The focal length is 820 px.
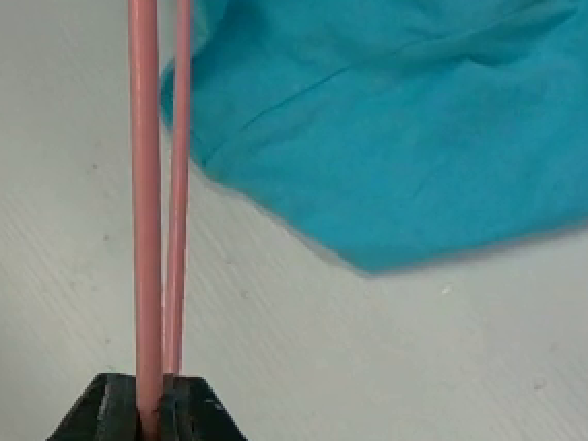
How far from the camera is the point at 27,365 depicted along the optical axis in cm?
37.1

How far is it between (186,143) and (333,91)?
6.8cm

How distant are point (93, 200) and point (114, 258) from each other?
0.098ft

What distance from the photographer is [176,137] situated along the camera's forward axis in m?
0.370

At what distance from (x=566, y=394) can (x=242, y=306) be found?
13.7 cm

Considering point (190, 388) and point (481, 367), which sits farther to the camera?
point (481, 367)

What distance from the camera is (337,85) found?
37.2 cm

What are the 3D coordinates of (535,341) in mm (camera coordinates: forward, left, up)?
(350, -97, -50)

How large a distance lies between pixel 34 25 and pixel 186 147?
106 mm

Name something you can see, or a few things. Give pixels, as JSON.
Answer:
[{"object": "hanger", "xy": [147, 97]}]

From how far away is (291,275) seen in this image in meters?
0.365

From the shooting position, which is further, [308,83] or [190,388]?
[308,83]

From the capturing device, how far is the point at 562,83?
0.356 meters

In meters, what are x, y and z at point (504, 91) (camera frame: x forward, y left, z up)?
(0.357, -0.084, 0.052)

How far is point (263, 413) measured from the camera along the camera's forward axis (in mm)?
356

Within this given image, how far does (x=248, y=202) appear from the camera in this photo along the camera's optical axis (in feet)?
1.217

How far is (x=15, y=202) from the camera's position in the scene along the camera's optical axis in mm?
384

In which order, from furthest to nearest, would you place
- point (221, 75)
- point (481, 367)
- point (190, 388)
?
point (221, 75) → point (481, 367) → point (190, 388)
